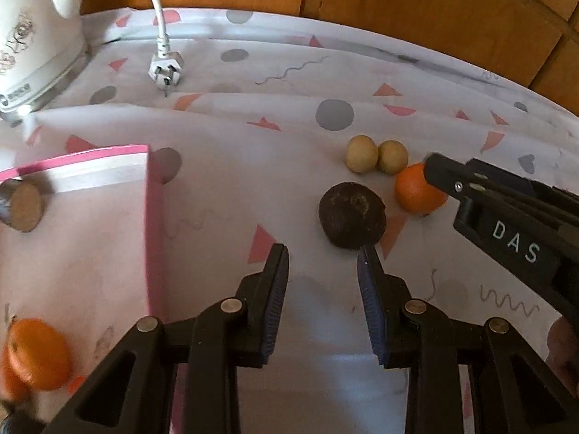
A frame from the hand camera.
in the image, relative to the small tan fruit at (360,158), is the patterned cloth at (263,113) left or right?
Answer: Left
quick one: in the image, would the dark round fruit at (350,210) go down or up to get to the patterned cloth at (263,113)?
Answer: Up
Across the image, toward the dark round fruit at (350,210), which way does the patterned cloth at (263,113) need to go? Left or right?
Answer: Right
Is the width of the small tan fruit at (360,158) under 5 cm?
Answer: Yes
